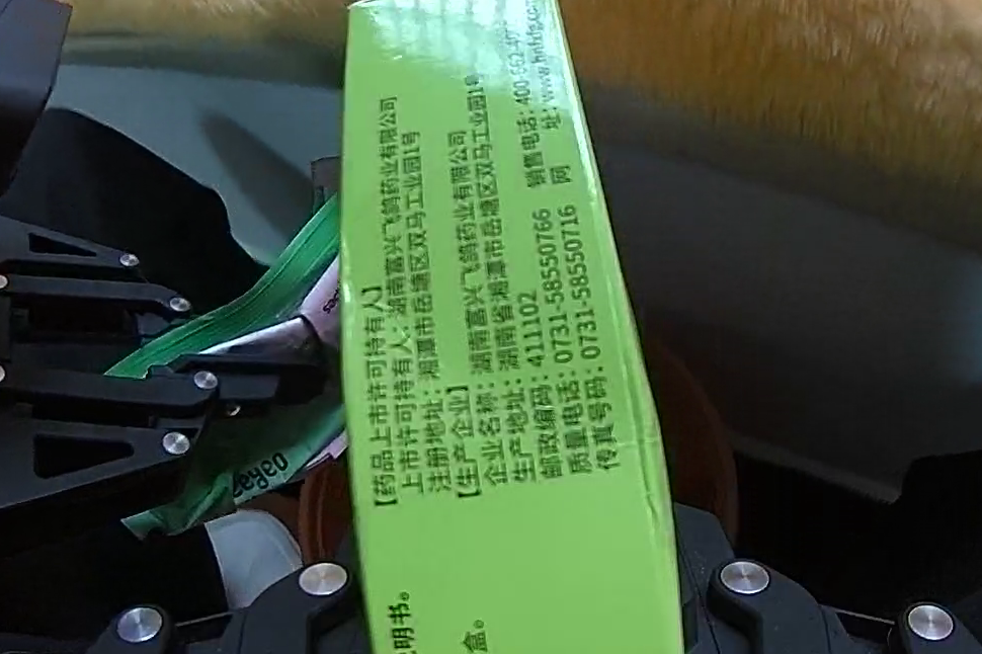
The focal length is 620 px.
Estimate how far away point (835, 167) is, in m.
0.142
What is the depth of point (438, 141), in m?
0.086
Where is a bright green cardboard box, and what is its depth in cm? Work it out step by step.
Pixel: (511, 497)
Edges: (352, 472), (659, 439)
Span in the image = sqrt((659 - 352)^2 + (472 - 439)^2) = 309 px
Real span ≈ 3.8 cm
Depth = focal length * real span / span in the image = 620 * 3.8 / 309 = 7.6 cm
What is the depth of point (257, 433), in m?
0.168
